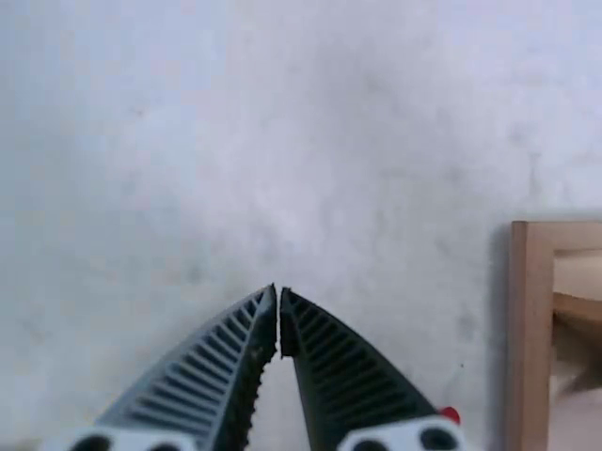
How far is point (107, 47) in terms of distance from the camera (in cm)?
13.1

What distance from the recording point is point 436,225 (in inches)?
5.48

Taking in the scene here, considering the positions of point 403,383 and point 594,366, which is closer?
point 403,383

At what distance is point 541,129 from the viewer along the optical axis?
14.2 centimetres

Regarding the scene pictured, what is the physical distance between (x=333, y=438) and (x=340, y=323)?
32 mm

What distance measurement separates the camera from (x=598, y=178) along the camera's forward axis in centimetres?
14.4

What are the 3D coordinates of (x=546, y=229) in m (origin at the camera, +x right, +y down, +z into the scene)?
(0.080, 0.001, 0.139)

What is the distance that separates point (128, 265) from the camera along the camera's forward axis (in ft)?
0.43

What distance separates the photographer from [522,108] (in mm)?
141

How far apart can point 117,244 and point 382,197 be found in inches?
3.34

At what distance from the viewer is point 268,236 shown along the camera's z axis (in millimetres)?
135

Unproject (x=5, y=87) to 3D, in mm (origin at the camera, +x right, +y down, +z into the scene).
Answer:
(-90, -42, 129)

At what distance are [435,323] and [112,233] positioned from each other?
0.11 metres

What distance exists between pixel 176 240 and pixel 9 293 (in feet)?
0.17

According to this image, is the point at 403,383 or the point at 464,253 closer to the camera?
the point at 403,383

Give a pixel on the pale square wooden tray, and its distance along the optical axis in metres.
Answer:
(521, 330), 0.140 metres

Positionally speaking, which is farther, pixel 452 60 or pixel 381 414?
pixel 452 60

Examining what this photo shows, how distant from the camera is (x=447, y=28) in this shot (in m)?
0.14
